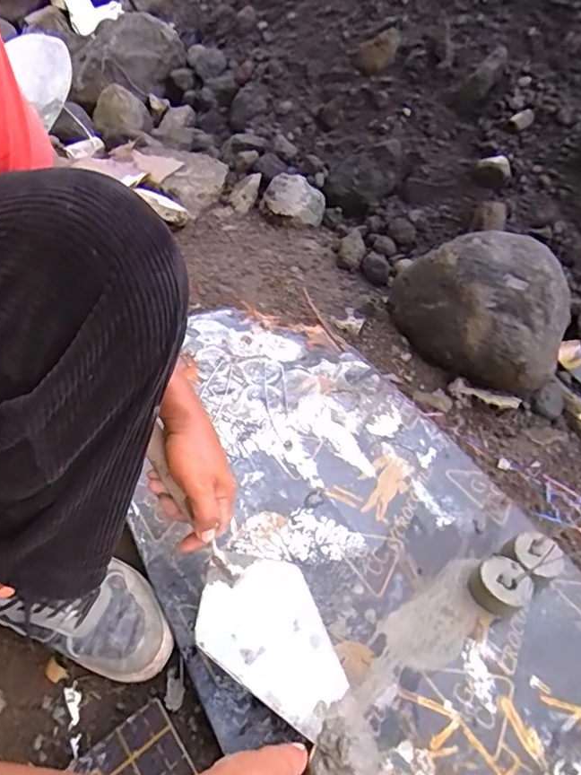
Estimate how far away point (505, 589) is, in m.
0.542
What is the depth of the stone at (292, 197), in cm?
116.7
